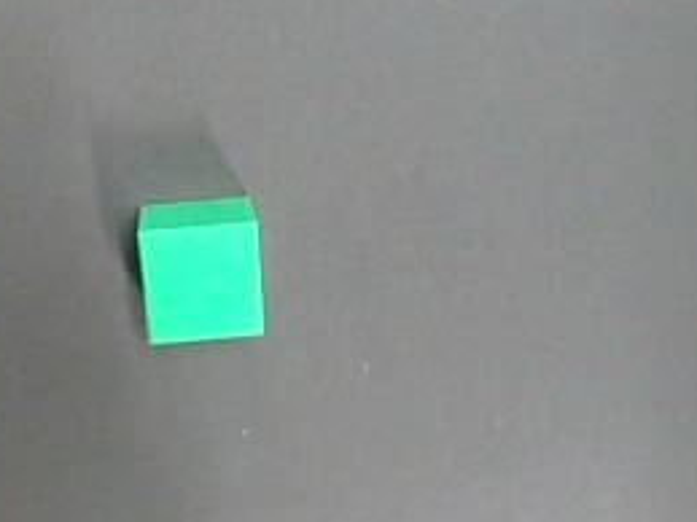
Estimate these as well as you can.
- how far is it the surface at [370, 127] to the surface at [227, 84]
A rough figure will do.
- 5 centimetres
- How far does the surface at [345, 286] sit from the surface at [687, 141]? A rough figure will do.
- 11 centimetres
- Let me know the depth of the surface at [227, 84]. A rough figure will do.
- 32 centimetres
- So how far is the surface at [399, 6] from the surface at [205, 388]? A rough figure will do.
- 13 centimetres
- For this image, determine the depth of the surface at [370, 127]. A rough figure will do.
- 33 centimetres
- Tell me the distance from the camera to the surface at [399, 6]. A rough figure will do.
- 33 centimetres
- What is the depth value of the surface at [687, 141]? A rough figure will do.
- 35 centimetres
